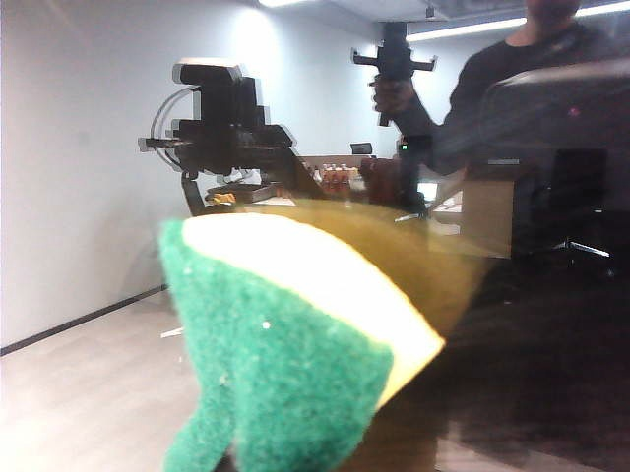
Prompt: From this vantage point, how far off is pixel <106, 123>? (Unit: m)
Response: 3.26 m

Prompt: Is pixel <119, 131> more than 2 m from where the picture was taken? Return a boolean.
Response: true

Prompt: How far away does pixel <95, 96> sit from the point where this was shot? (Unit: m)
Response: 3.19 m

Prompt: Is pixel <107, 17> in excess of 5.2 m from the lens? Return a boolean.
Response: false

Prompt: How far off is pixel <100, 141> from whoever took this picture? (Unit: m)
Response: 3.25 m

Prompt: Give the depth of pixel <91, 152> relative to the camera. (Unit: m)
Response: 3.21 m

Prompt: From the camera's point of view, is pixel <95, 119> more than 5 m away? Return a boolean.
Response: false

